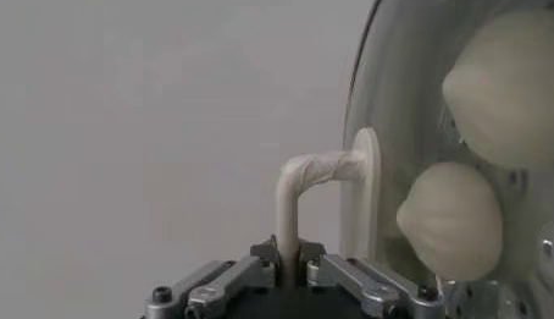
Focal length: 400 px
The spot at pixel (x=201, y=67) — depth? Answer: Somewhere near 44.1 cm.
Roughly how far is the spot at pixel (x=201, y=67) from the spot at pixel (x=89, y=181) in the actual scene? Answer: Approximately 17.6 cm.
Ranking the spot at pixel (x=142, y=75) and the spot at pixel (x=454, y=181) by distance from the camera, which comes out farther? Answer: The spot at pixel (x=142, y=75) sits farther back.
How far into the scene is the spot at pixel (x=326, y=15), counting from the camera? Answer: The depth is 45.2 cm.
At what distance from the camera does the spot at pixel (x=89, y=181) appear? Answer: Roughly 43.4 cm.
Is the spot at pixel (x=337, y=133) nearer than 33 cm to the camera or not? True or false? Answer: False.
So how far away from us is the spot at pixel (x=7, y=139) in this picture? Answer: 42.1 cm.
